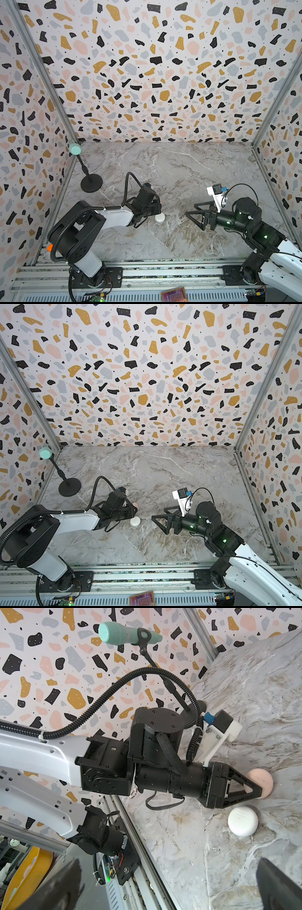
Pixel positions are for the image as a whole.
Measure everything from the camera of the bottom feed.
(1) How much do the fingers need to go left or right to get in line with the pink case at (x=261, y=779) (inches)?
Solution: 6.4 in right
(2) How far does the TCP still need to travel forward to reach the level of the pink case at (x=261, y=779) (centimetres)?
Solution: Approximately 20.1 cm
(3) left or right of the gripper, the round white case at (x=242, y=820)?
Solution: Right
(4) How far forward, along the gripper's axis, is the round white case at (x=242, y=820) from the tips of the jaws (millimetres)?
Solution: Approximately 168 mm
